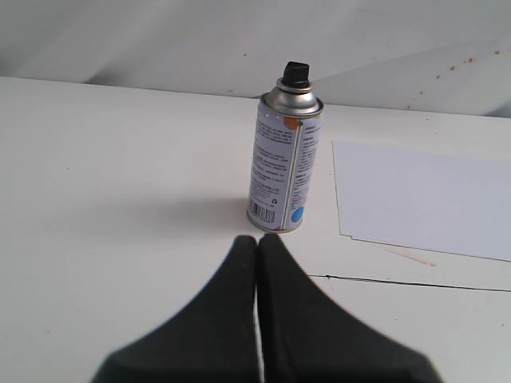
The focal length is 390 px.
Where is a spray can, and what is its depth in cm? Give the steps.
Location: (281, 163)
Endpoints: (254, 142), (316, 152)
Apparent size = sqrt((316 - 254)**2 + (152 - 142)**2) = 63 px
Real size ~ 5.7 cm
Distance from the camera = focal length * real size / apparent size = 390 * 5.7 / 63 = 35.3 cm
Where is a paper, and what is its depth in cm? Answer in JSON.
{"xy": [423, 195], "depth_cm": 47.8}
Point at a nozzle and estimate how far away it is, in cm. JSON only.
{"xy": [295, 72], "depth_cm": 32.6}
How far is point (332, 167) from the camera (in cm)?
51.7
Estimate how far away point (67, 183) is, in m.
0.440
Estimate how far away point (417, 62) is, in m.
0.650
